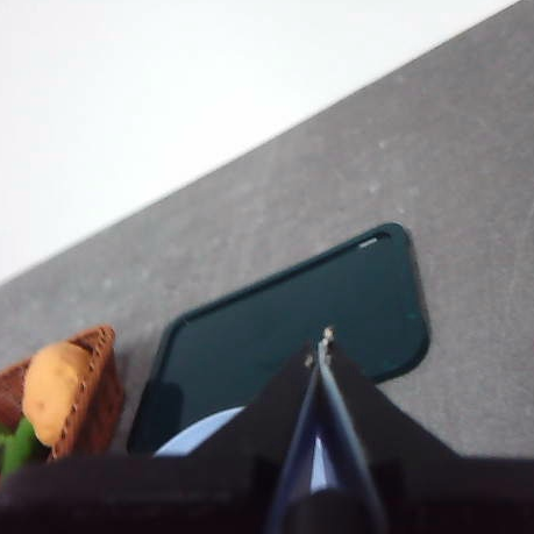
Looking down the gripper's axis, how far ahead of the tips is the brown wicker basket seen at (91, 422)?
Roughly 243 millimeters.
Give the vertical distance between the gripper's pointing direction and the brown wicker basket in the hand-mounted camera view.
Down by 209 millimeters.
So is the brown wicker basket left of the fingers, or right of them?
Left.
